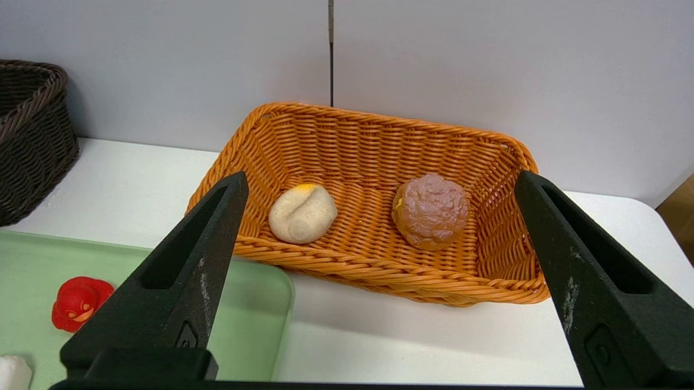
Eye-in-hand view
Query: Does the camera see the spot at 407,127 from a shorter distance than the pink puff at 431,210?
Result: Nope
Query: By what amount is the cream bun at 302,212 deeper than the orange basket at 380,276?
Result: The cream bun at 302,212 is farther by 7.9cm.
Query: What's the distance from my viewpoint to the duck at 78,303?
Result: I'd estimate 28.1cm.
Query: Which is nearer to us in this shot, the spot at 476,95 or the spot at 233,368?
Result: I'd say the spot at 233,368.
